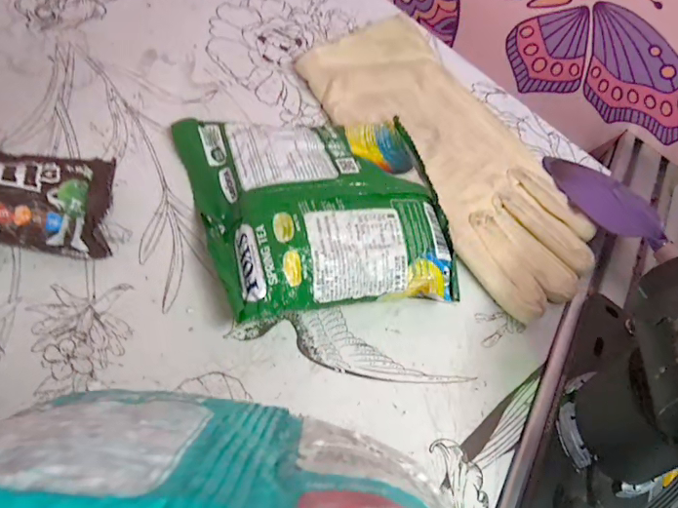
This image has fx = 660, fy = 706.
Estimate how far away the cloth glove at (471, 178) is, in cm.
47.1
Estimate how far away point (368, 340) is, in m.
0.39
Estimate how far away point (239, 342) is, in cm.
35.5
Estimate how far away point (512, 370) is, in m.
0.42
